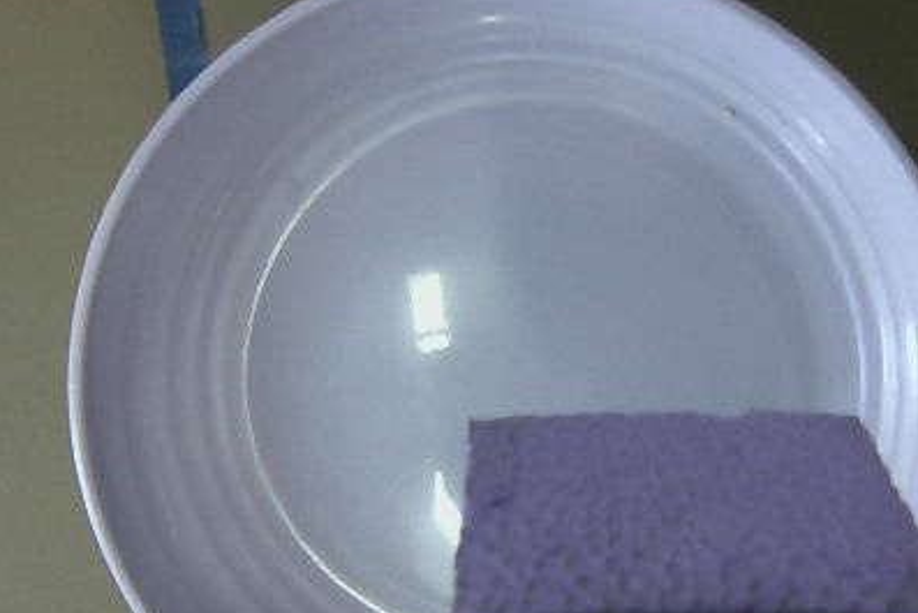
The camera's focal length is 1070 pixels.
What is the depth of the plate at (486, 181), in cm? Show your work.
Physical size ≈ 19.2 cm
Edge pixels: (85, 487), (912, 164)
Size in pixels = sqrt((912 - 85)^2 + (487 - 164)^2) = 888 px
Distance = focal length * physical size / size in pixels = 1070 * 19.2 / 888 = 23.1 cm
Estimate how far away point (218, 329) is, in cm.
24.4
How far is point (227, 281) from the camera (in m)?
0.24
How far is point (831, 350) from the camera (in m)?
0.25
